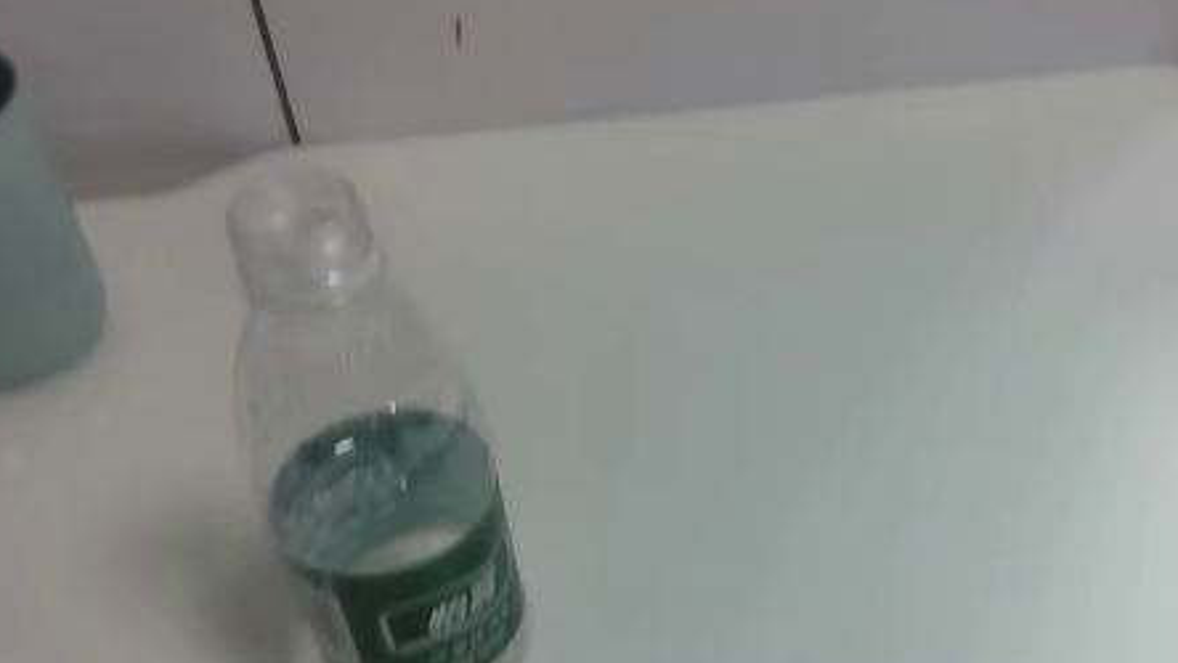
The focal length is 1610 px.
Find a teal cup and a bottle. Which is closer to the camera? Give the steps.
Teal cup: pixel (38, 301), depth ≈ 48.9 cm
Bottle: pixel (356, 412), depth ≈ 34.8 cm
Comparison: 34.8 < 48.9
Closer: bottle
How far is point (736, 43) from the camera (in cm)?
62.7
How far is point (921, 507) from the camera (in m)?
0.479
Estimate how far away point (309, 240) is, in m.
0.329
